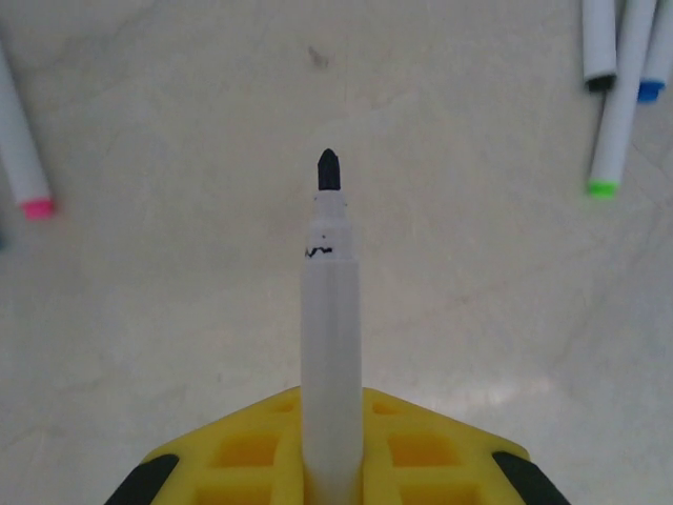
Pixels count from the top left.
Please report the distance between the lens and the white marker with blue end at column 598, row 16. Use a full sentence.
The camera sees the white marker with blue end at column 598, row 16 at a depth of 14.5 cm.
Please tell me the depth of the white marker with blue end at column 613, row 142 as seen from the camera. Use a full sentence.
The scene depth at the white marker with blue end at column 613, row 142 is 15.1 cm.
